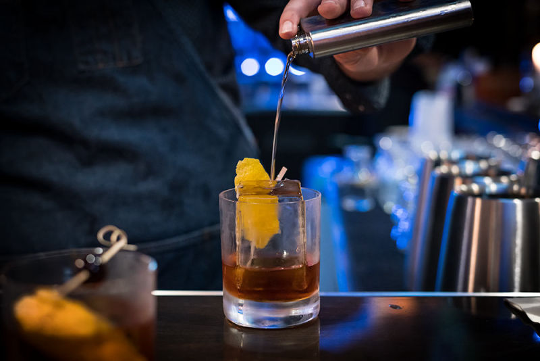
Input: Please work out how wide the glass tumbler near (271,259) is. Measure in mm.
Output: I'd estimate 72 mm.
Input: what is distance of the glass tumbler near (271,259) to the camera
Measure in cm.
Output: Close to 59.4 cm.
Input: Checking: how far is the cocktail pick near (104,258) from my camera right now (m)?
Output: Looks like 0.508 m.
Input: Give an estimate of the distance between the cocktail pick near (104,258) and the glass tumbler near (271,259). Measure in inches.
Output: Roughly 5.3 in in a straight line.
